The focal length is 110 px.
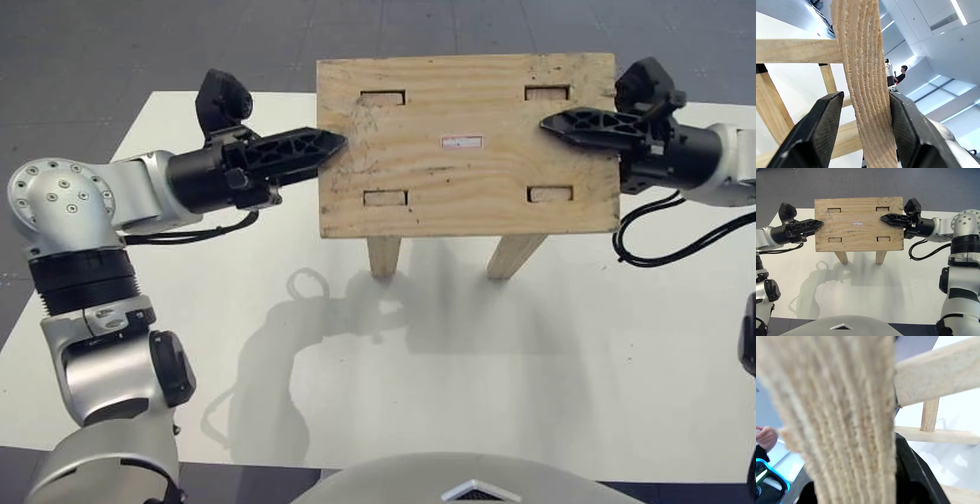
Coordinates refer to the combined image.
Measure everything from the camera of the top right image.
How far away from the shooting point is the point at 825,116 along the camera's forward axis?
2.60 inches

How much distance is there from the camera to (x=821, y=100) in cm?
7.5

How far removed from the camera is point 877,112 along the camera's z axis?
0.086 meters

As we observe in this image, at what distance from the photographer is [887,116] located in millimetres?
88

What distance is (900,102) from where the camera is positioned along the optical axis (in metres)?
0.070
